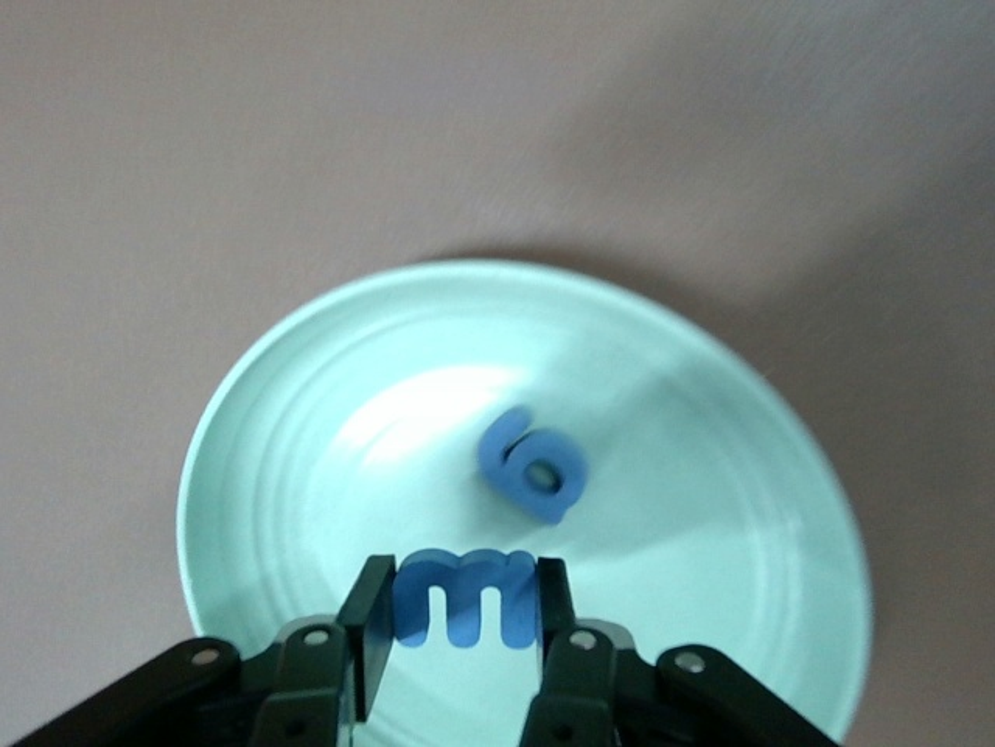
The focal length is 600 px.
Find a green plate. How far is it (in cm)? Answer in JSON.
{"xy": [709, 533], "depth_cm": 17.2}
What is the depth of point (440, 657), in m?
0.21
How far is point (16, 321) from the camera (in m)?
0.22
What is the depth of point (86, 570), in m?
0.24
